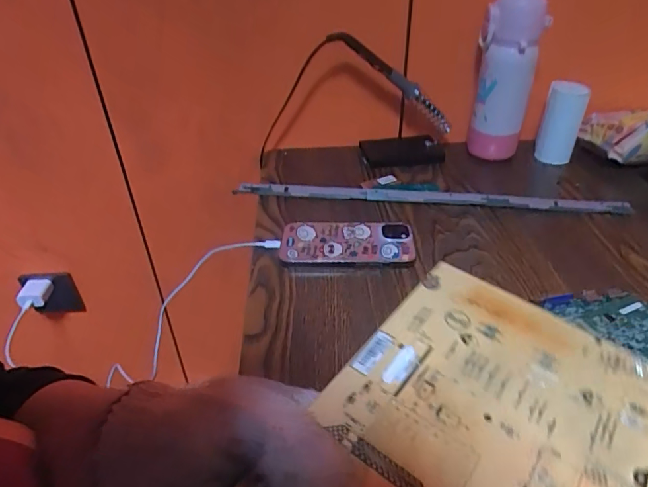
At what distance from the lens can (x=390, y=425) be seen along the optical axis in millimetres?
199

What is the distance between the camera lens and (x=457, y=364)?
224 mm

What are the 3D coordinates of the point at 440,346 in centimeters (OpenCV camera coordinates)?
(5.9, 5.2, 23.1)

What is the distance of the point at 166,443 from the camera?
19.1 cm

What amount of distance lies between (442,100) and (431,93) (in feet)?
0.114

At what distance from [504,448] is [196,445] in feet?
0.414

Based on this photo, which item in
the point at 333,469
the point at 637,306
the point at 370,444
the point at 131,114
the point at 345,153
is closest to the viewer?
the point at 333,469

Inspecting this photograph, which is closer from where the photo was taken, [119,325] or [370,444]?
[370,444]

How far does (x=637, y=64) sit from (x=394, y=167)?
1.137ft

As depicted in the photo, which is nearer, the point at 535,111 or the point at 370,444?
the point at 370,444

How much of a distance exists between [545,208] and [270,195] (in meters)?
0.354

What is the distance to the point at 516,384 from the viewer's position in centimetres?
21.4

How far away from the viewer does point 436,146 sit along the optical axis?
0.675m

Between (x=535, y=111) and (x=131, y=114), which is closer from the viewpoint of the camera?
(x=535, y=111)

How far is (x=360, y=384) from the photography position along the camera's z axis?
214 mm

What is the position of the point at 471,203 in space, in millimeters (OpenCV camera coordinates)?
(181, -49, 556)

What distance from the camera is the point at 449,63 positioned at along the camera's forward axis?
31.58 inches

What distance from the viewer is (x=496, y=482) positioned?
18.0 centimetres

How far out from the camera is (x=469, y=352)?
0.229m

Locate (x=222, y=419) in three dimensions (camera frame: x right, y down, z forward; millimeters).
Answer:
(-40, 69, 185)

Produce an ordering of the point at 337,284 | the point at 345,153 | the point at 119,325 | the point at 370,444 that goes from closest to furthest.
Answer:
the point at 370,444
the point at 337,284
the point at 345,153
the point at 119,325

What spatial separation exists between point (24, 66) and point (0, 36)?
44mm

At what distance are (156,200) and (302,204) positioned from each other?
438mm
